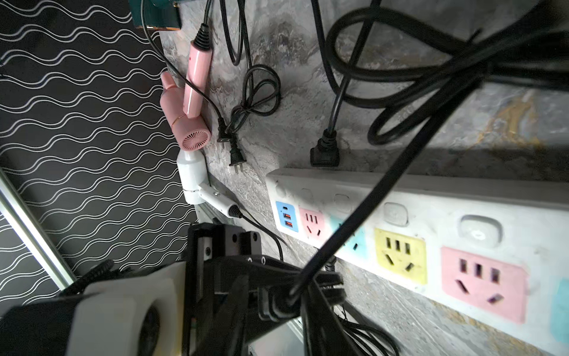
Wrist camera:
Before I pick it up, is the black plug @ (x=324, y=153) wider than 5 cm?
no
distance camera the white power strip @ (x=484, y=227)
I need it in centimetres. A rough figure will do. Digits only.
10
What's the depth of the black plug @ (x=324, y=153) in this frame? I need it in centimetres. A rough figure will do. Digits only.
19
